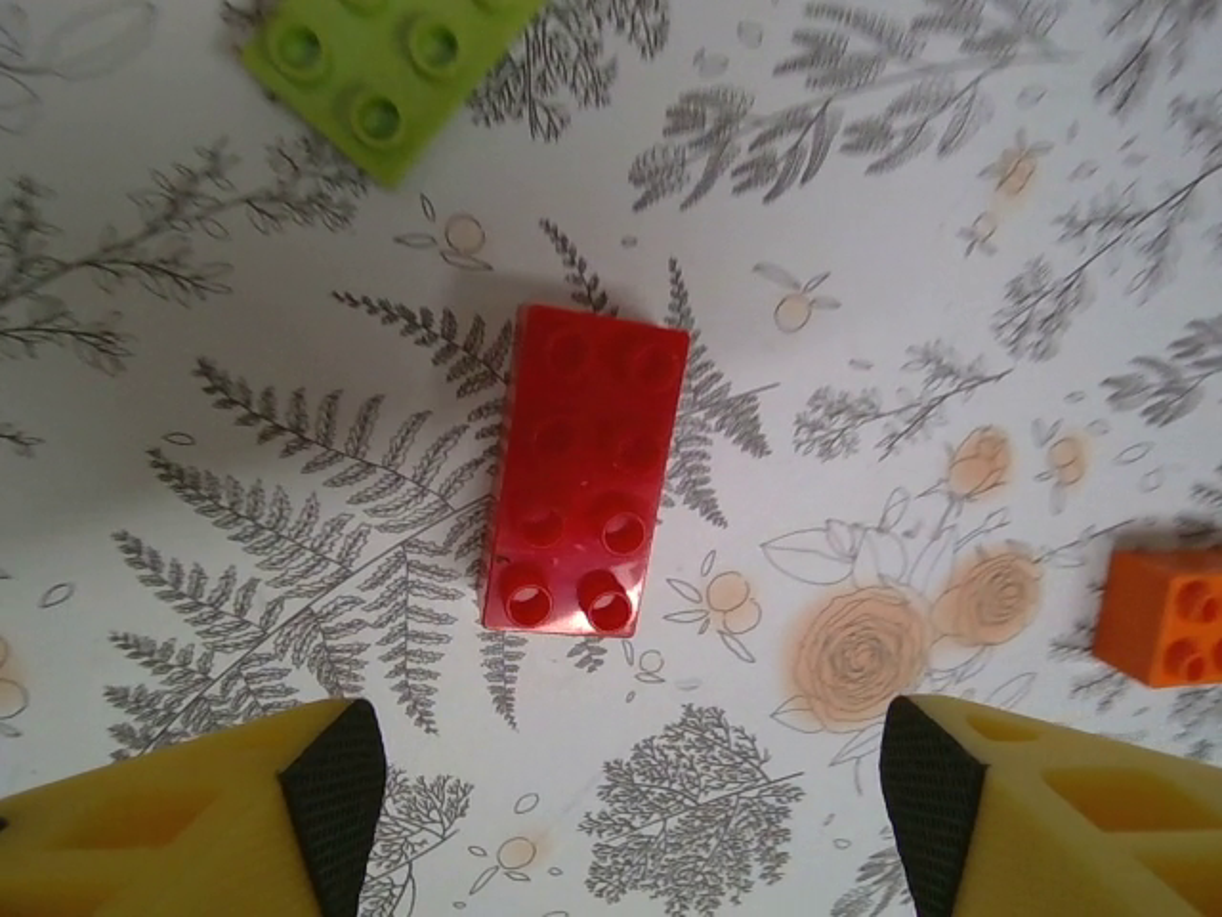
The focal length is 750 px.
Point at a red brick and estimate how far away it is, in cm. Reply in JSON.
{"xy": [583, 469], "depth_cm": 14.2}
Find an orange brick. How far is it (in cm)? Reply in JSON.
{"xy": [1169, 616], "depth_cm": 19.0}
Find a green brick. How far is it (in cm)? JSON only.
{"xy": [384, 65], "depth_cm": 12.9}
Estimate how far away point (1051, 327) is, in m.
0.184
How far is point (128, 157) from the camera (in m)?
0.131
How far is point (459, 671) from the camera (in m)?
0.166
